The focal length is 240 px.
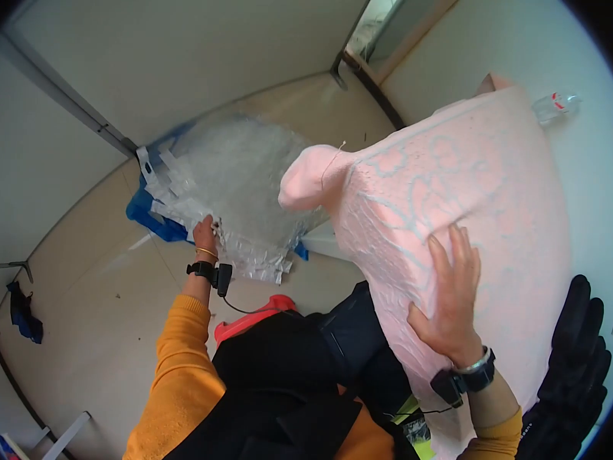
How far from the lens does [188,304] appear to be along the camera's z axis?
366 millimetres

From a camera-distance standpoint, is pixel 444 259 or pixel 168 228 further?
pixel 168 228

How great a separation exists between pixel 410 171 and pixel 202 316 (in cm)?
40.7

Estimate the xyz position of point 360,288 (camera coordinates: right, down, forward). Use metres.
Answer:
(0.140, 0.148, 0.577)

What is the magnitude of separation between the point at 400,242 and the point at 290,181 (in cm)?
17.4

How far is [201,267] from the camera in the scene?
0.449m

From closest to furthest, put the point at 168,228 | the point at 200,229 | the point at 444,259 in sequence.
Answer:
1. the point at 444,259
2. the point at 200,229
3. the point at 168,228

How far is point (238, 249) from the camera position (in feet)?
2.644

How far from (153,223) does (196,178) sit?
25.5 centimetres

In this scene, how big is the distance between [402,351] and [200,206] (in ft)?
1.839

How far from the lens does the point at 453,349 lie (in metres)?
0.216

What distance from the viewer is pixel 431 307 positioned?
0.814ft

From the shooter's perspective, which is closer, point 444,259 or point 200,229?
point 444,259

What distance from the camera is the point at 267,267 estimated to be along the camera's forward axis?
85.5 centimetres

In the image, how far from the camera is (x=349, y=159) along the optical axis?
24.0 cm

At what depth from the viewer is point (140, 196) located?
764 millimetres

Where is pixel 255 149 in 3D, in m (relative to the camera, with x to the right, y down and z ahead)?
(-0.184, -0.300, 0.820)

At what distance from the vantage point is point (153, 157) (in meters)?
0.779

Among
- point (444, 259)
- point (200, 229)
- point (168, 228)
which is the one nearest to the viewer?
point (444, 259)

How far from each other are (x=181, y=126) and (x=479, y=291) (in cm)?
109.8

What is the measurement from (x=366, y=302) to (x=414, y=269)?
0.322m

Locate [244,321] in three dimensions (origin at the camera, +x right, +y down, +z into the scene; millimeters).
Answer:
(-216, 320, 758)
